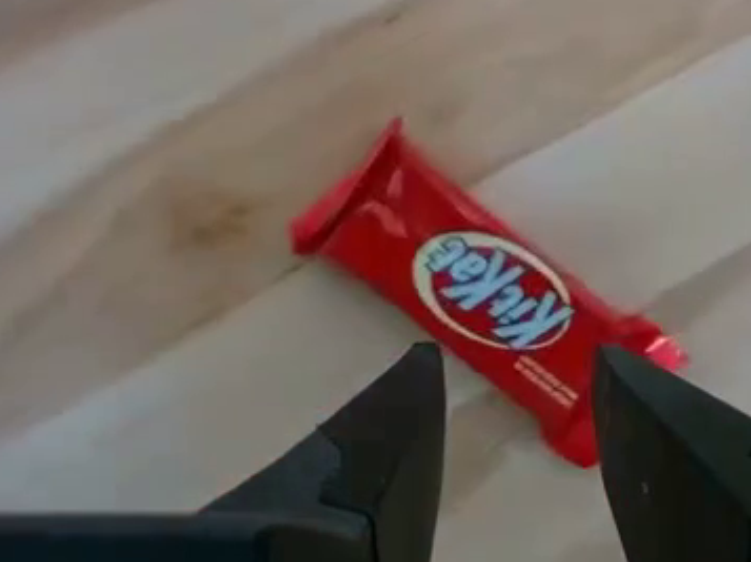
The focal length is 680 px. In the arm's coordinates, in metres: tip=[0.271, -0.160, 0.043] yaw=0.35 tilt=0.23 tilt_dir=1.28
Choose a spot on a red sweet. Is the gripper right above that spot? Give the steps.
Red sweet: at (394, 224)
Where the gripper would land: (481, 313)
Error right in the picture: about -0.018 m
Error up in the picture: about 0.020 m
Picture right, in the arm's axes = (cos(yaw), sin(yaw)) = (cos(0.35), sin(0.35)) = (0.939, 0.343)
Picture up, in the arm's axes = (-sin(yaw), cos(yaw)) = (-0.343, 0.939)
Move = error right * picture right + error up * picture up = -0.018 * (0.939, 0.343) + 0.020 * (-0.343, 0.939) = (-0.024, 0.013) m
Target = tip + move = (0.271, -0.160) + (-0.024, 0.013) = (0.247, -0.147) m
Distance to move = sqrt((-0.024)^2 + 0.013^2) = 0.027 m
Lined up (within 0.02 m)? 0.027 >= 0.02, so no
